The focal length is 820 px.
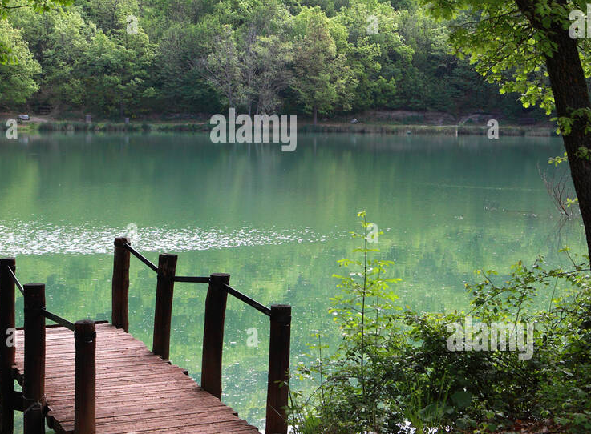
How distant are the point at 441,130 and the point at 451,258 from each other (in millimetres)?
48169

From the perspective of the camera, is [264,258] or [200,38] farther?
[200,38]

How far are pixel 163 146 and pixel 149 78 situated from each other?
656 inches

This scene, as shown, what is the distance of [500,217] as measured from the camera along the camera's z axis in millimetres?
23436

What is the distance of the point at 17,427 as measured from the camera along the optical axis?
365 inches

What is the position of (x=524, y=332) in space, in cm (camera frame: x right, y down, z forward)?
(218, 110, 804)

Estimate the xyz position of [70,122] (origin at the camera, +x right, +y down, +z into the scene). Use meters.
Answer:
(-17.34, -7.32, 62.01)

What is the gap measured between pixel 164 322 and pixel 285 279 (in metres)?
7.60

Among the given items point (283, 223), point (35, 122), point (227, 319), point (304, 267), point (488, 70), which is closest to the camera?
point (488, 70)

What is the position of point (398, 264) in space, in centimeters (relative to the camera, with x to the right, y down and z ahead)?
(210, 97, 1700)

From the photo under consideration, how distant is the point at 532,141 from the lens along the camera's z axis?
182 ft

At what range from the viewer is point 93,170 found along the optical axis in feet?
115

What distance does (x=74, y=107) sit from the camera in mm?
64319

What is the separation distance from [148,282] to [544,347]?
9.45 meters

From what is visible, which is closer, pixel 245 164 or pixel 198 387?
pixel 198 387

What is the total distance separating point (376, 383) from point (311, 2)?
68.6m

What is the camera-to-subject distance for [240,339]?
476 inches

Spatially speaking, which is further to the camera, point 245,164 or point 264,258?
point 245,164

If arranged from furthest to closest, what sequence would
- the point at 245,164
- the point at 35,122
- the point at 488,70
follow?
1. the point at 35,122
2. the point at 245,164
3. the point at 488,70

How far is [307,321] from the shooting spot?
42.4 ft

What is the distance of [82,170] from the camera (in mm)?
34549

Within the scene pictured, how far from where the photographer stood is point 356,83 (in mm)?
62846

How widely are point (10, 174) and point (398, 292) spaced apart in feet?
73.5
